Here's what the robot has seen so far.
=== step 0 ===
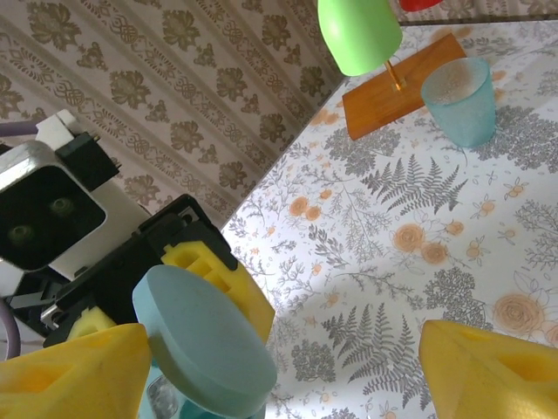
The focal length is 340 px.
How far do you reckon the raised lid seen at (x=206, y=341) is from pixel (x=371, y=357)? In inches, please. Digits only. 13.9
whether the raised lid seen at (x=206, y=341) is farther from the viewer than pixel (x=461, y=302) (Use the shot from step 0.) No
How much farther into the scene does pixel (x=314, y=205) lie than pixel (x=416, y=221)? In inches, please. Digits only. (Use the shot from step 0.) 5.3
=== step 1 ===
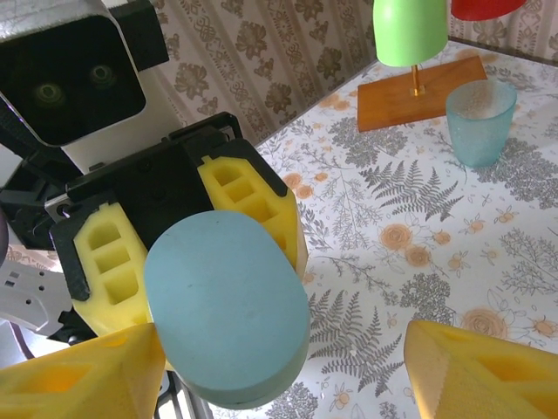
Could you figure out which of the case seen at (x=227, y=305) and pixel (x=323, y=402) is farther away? pixel (x=323, y=402)
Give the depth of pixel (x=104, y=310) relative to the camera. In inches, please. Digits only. 4.1
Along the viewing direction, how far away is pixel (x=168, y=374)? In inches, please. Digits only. 18.2
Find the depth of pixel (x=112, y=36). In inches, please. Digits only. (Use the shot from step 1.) 4.4
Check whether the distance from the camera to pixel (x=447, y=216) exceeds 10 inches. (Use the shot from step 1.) Yes
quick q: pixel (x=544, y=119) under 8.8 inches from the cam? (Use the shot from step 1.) No
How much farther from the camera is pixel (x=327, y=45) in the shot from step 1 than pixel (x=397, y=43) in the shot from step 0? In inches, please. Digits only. 13.8
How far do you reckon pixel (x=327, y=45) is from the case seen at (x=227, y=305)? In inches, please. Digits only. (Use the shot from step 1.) 30.2
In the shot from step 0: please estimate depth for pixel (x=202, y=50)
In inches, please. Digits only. 25.4
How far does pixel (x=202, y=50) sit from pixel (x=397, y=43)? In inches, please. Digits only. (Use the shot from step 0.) 15.6
